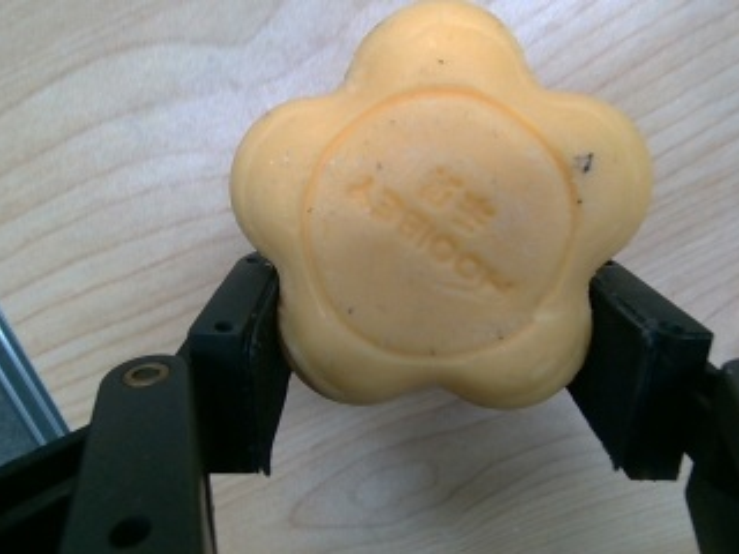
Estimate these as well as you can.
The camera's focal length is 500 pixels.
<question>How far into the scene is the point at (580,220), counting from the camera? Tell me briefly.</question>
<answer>Depth: 7.1 centimeters.</answer>
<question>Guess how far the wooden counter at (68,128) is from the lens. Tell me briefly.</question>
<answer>Estimated at 12.3 centimeters.</answer>
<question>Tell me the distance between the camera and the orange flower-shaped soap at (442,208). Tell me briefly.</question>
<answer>7.0 centimeters, roughly.</answer>
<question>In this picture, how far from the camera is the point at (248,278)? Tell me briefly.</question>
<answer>8.8 centimeters, roughly.</answer>
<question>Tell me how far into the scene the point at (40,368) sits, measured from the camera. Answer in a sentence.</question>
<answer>It's roughly 13.7 centimeters from the lens.</answer>
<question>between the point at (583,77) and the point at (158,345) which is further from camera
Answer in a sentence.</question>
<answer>The point at (158,345) is the more distant one.</answer>
